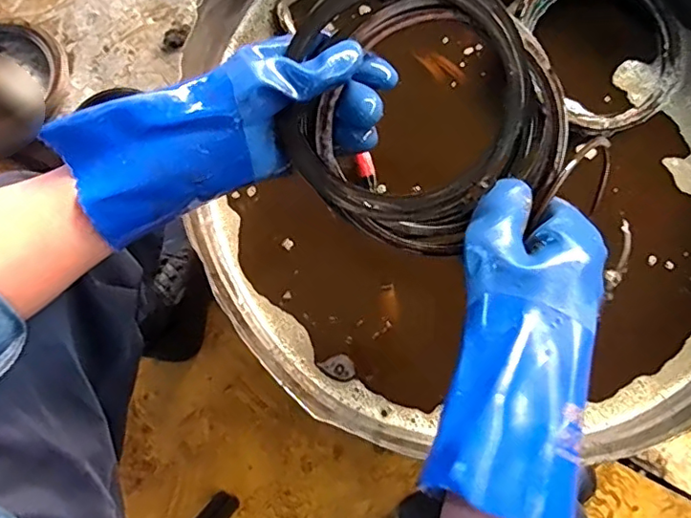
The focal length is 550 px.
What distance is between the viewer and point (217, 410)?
2.615 ft

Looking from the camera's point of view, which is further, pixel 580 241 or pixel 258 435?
pixel 258 435

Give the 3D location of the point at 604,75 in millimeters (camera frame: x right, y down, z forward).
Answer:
(249, -176, 517)

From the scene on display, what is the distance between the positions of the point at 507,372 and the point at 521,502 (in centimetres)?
6.2

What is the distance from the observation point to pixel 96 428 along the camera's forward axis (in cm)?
46.5

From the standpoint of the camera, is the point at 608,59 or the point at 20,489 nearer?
the point at 20,489

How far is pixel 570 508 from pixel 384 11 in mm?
308

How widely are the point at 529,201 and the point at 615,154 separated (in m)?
0.193

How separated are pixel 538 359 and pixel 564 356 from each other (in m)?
0.018

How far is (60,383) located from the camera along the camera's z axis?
1.402 ft

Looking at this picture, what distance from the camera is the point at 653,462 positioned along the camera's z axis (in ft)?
2.377

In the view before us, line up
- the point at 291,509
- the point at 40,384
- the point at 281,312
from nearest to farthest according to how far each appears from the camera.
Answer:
the point at 40,384 < the point at 281,312 < the point at 291,509

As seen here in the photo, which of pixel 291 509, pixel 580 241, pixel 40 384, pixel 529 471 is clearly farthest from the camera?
pixel 291 509

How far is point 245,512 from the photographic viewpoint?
2.559 ft

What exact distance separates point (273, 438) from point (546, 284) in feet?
1.862

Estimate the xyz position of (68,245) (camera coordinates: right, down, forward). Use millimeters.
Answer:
(-170, -9, 340)

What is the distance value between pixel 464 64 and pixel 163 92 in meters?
0.312

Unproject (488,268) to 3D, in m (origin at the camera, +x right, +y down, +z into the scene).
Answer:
(0.087, 0.005, 0.335)

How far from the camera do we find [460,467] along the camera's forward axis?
0.922 ft

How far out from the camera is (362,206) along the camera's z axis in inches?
14.22

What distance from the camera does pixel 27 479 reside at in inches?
16.88

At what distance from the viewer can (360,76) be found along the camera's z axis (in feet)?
1.149
